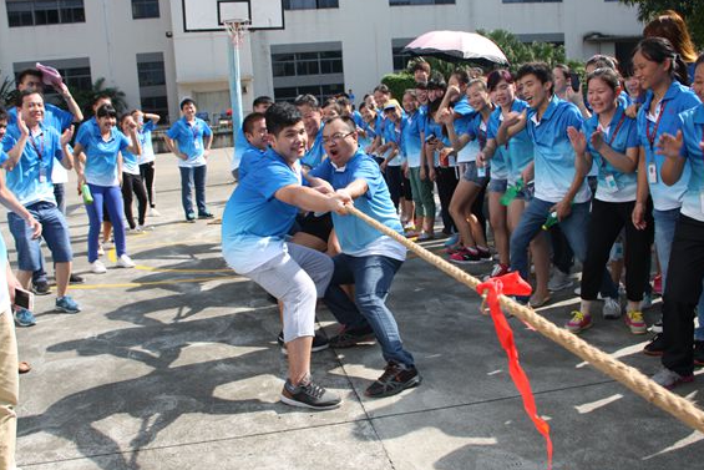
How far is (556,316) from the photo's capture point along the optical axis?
16.7 ft

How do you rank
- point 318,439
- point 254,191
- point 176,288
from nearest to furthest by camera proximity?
point 318,439
point 254,191
point 176,288

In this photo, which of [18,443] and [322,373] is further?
[322,373]

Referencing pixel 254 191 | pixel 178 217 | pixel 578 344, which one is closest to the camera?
pixel 578 344

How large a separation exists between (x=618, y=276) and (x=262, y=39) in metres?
31.8

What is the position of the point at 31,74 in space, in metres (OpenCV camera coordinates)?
(-2.82, -1.42, 5.90)

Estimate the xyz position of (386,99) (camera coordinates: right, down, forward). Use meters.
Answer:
(0.47, -1.82, 9.09)

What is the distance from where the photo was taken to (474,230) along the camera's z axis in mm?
6896

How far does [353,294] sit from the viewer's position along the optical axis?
517 centimetres

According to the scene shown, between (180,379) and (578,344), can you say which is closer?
(578,344)

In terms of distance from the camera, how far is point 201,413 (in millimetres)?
3708

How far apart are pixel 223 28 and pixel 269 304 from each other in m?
7.84

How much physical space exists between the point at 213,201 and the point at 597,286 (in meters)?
8.81

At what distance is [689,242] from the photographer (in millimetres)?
3515

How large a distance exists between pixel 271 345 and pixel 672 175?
2.74 m

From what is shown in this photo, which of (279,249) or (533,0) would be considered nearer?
(279,249)

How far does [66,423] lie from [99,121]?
4712 mm

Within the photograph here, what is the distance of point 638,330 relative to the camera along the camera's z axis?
4.55 metres

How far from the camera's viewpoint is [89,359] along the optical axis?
4.59 meters

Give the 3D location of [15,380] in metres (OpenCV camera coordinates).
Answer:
(-1.39, 0.60, 2.78)

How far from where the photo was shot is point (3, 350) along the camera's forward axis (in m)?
2.71

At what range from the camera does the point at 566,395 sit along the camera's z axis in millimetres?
3692

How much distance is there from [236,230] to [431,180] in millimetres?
3971
